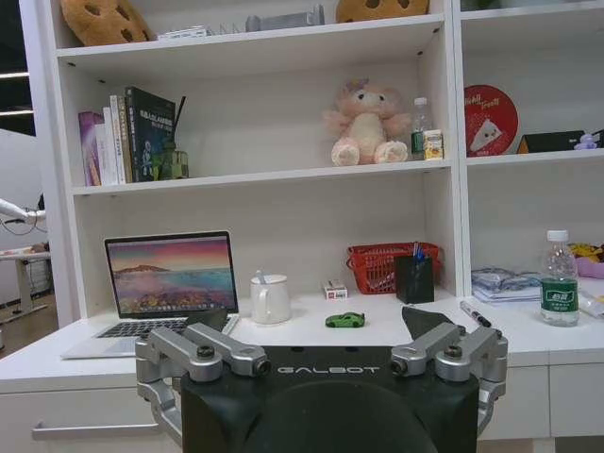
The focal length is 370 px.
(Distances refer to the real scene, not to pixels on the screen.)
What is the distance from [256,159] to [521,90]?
0.83 meters

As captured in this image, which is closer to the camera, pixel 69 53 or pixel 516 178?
pixel 69 53

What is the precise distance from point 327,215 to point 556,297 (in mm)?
638

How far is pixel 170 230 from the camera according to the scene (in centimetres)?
118.1

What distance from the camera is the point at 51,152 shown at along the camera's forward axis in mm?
1186

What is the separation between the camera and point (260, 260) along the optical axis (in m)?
1.18

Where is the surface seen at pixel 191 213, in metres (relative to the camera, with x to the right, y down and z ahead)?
(-0.337, -0.051, 1.176)

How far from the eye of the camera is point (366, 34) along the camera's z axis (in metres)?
0.91

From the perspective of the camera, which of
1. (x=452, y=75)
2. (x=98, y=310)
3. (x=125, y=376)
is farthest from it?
(x=98, y=310)

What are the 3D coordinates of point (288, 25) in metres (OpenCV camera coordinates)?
(-0.023, -0.520, 0.935)

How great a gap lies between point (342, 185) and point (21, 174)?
5.18 m

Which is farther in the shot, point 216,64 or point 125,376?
point 216,64

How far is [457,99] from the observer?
0.89m

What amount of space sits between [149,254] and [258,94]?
1.947 feet

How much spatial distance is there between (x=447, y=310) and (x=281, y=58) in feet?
2.58

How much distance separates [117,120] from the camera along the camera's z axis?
38.44 inches

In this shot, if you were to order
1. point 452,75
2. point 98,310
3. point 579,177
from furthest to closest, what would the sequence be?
point 579,177 > point 98,310 > point 452,75

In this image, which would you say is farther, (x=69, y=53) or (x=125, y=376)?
(x=69, y=53)

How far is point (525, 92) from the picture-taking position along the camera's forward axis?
110.3 centimetres

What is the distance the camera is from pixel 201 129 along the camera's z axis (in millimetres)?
1155

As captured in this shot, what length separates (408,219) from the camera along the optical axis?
1151mm

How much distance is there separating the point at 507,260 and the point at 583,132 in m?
0.42

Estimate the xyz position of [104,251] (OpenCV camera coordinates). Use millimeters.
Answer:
(-559, 62, 1067)
